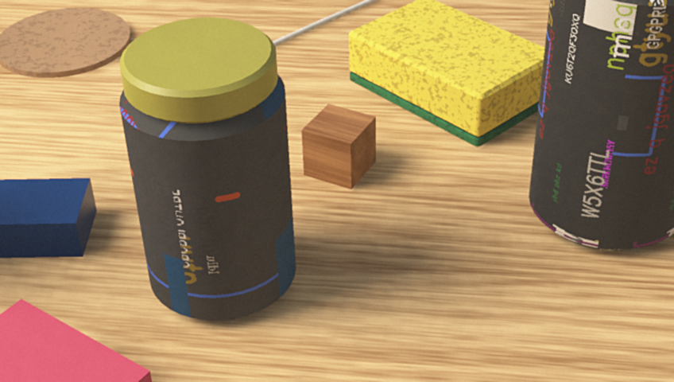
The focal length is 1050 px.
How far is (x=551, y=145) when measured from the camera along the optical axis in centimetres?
48.8

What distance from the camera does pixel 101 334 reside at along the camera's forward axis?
0.469 metres

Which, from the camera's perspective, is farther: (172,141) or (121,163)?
(121,163)

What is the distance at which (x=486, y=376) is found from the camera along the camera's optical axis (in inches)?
17.47

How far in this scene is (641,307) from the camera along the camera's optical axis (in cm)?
47.5

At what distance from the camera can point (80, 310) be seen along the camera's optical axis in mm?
482

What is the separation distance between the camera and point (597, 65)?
447 mm

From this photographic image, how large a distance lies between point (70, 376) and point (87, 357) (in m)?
0.011

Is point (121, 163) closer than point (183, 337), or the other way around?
point (183, 337)

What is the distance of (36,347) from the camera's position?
1.376 feet

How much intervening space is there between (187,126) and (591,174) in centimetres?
18.7

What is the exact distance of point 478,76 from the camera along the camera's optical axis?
0.575 m

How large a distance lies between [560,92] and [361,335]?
14.0 centimetres

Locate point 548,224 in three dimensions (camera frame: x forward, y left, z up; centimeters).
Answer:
(51.1, -10.3, -1.6)

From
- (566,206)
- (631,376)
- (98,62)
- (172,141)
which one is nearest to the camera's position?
(172,141)

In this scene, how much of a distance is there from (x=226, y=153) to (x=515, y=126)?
232 millimetres

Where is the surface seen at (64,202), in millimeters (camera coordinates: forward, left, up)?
(513, 132, -6)
